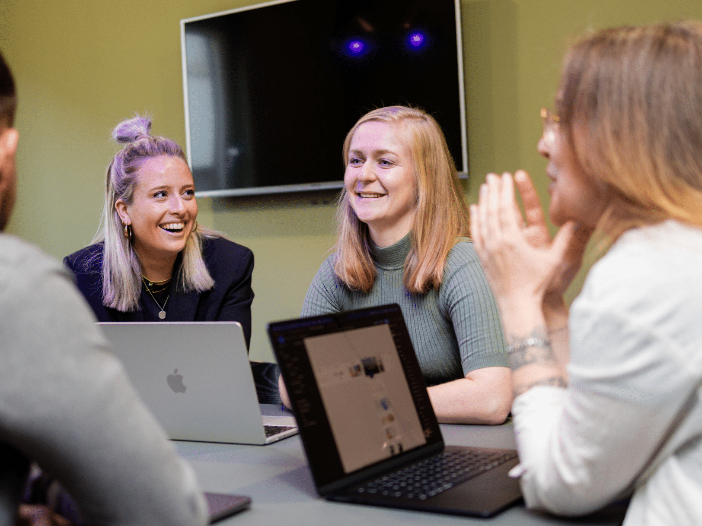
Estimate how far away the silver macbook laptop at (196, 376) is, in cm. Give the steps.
Edge pixels: (98, 324), (295, 433)
Physical span ≈ 39.3 cm
Span in the image = √((295 - 98)² + (433 - 324)²) = 225 px
Focal length ≈ 860 px
Distance from the camera = focal length × physical span / span in the image = 860 × 39.3 / 225 = 150.2 cm
